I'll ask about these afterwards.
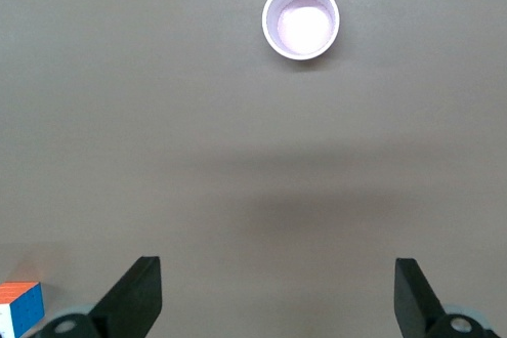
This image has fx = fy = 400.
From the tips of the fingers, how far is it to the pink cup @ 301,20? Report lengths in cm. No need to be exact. roughly 43cm
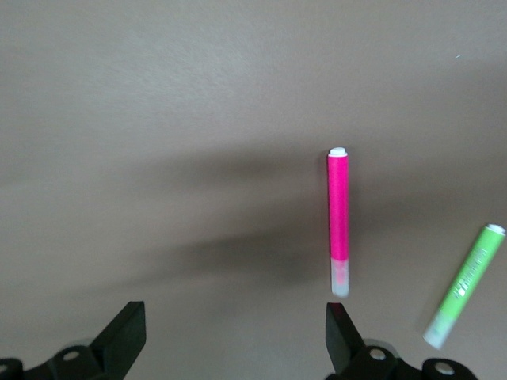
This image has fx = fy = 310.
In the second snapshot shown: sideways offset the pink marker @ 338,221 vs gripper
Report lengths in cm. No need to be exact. It comes to 8cm right.
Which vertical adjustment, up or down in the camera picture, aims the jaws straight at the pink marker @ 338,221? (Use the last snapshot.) That's a move up.
